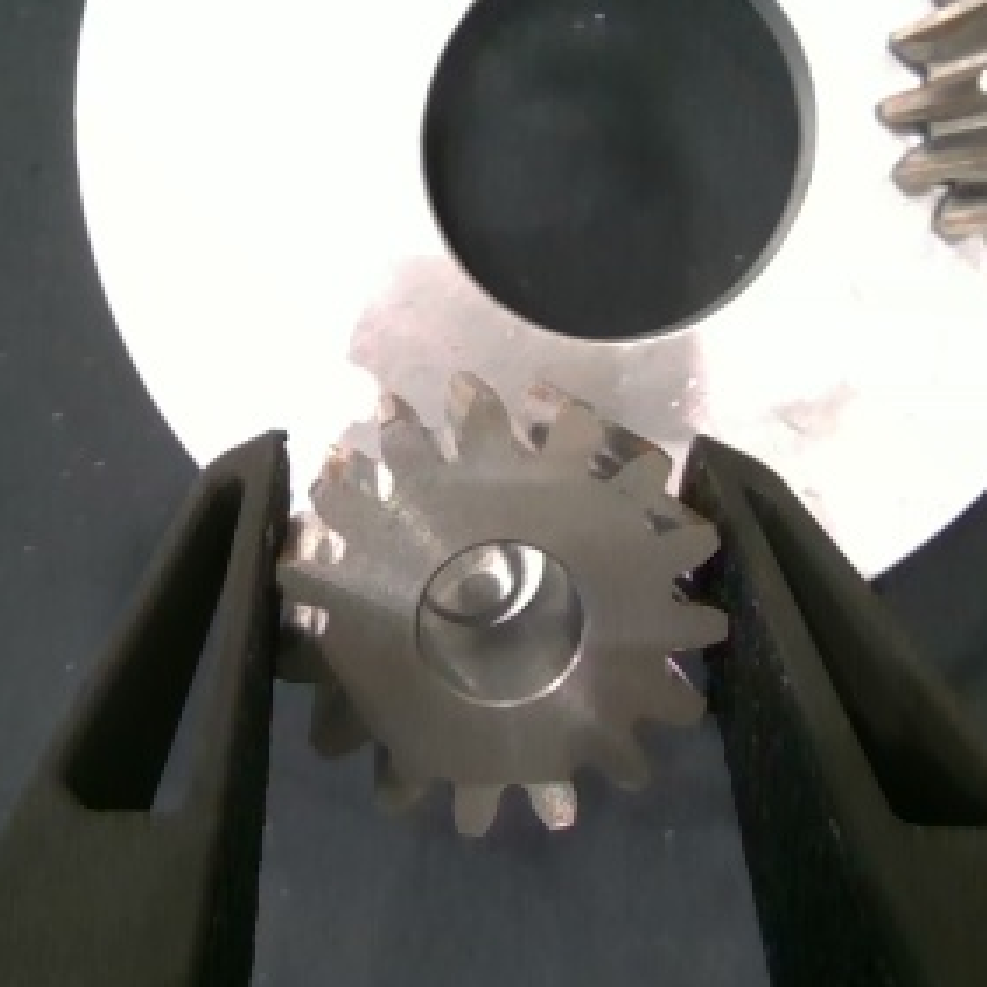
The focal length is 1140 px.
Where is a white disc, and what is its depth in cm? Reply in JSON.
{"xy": [883, 365], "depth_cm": 14.4}
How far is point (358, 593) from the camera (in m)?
0.102
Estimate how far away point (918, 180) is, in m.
0.135
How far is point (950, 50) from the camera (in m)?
0.127
